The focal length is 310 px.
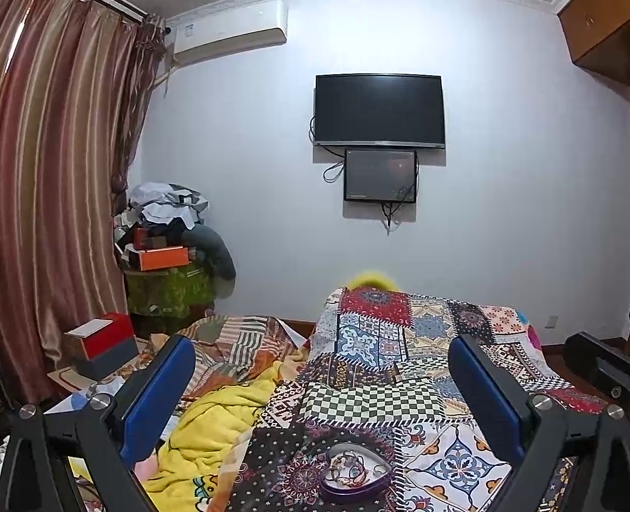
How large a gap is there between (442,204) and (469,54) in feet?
3.298

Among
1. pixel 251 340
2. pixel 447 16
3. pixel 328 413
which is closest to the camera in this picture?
pixel 328 413

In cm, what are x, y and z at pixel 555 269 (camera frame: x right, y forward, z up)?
(152.4, 149.0, -9.5)

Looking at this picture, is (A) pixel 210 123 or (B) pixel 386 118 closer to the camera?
(B) pixel 386 118

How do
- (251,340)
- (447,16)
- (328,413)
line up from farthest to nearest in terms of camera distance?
(447,16) > (251,340) > (328,413)

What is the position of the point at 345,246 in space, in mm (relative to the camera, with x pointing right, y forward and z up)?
(178, 1765, 58)

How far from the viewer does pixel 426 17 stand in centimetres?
139.4

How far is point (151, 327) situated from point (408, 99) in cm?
201.3

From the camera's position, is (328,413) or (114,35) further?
(114,35)

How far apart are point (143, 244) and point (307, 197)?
99.5 cm

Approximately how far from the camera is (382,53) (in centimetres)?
151.2

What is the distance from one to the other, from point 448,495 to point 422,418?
16.4cm

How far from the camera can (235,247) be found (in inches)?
75.15

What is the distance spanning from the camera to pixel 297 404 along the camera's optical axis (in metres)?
0.537

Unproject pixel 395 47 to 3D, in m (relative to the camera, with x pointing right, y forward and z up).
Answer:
(0.482, 1.487, 1.271)

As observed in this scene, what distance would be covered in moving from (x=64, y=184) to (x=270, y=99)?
1.369 m

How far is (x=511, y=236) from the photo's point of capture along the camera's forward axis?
153.1 cm

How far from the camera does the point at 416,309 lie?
1.003m

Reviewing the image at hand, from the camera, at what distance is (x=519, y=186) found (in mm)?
1471

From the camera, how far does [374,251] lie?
5.693 ft

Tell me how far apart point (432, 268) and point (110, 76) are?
8.116ft

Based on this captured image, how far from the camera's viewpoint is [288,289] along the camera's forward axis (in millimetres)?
1889

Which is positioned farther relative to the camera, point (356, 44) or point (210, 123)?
point (210, 123)
